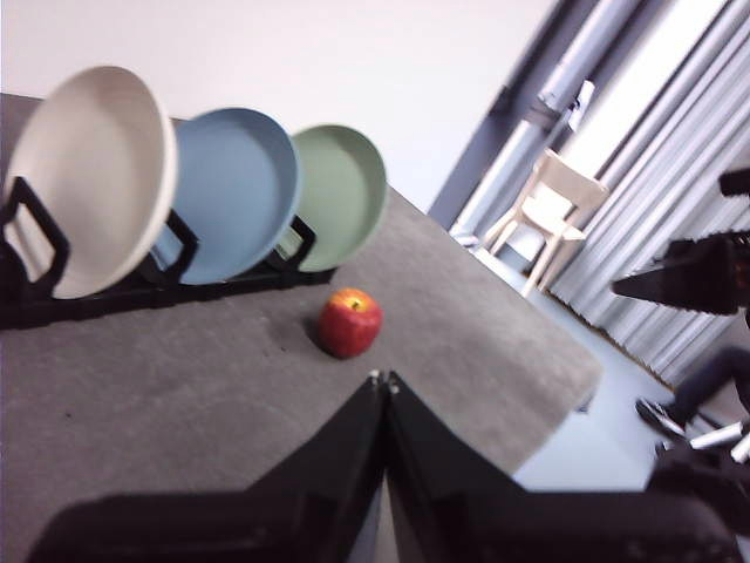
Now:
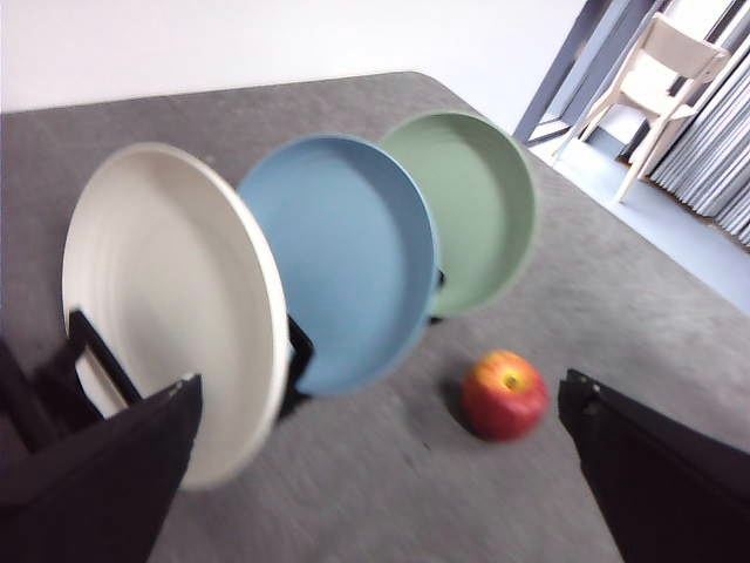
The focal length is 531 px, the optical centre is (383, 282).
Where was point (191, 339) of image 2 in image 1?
[102, 210]
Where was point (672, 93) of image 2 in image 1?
[565, 218]
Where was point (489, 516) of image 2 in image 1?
[324, 397]
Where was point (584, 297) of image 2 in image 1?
[440, 299]
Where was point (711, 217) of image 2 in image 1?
[603, 329]
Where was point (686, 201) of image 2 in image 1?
[580, 313]
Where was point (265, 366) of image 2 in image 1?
[155, 200]
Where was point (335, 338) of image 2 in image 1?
[218, 248]
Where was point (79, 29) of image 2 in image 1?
[53, 34]
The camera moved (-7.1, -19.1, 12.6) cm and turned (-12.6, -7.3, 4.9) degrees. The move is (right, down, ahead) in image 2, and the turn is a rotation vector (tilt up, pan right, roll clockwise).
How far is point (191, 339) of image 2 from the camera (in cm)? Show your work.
Match in image 1: (102, 210)
Lens distortion: small
With the camera's turn undone = (102, 210) rotated by (12.6, 7.3, -4.9) degrees = (162, 115)
Disparity in y = 115 - 339 = -224 px
Pixels from centre = 115 - 282 = -167 px
Depth = (focal length × move down - pixels from centre × move ahead) / disparity = (531 × (-19.1) - (-167) × 12.6) / (-224) = (-10142.1 - (-2104.2)) / (-224) = -8037.9 / (-224) = 35.9 cm
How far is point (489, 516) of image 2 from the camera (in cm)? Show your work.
Match in image 1: (324, 397)
Lens distortion: small
With the camera's turn undone = (324, 397) rotated by (12.6, 7.3, -4.9) degrees = (397, 280)
Disparity in y = 280 - 516 = -236 px
Pixels from centre = 280 - 282 = -2 px
Depth = (focal length × move down - pixels from centre × move ahead) / disparity = (531 × (-19.1) - (-2) × 12.6) / (-236) = (-10142.1 - (-25.2)) / (-236) = -10116.9 / (-236) = 42.9 cm
